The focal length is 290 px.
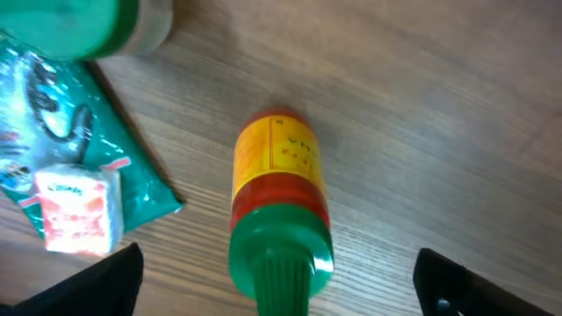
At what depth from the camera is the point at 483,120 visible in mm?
249

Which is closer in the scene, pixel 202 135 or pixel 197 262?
pixel 202 135

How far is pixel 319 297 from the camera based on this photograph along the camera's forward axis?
0.32 metres

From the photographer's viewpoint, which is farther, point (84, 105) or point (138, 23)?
point (84, 105)

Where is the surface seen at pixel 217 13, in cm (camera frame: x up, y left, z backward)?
(10.7, 4.5, -21.1)

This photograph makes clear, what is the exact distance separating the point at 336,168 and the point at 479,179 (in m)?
0.14

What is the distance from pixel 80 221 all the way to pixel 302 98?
8.11 inches

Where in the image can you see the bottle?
[277, 167]

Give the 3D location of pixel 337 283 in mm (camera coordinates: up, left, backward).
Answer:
(-140, -66, -316)

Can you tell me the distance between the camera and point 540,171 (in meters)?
0.27

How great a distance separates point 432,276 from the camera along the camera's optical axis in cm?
8.4

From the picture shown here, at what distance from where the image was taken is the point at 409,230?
291mm

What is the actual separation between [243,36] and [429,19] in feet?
0.47

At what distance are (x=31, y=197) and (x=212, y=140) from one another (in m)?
0.17

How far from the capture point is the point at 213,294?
1.044 feet

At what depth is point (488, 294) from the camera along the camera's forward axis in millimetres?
64

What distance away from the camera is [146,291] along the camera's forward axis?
1.032 feet
